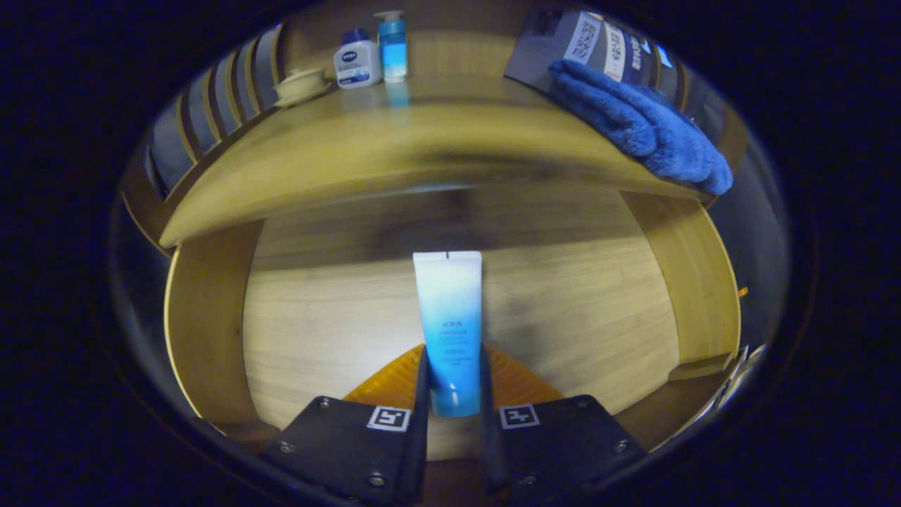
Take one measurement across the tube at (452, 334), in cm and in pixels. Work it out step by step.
Real span ≈ 3.3 cm
Opposite edges: (424, 334), (481, 334)
Apparent span = 481 − 424 = 57 px
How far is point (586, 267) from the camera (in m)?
0.198
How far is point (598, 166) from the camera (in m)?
0.108
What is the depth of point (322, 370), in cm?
14.8
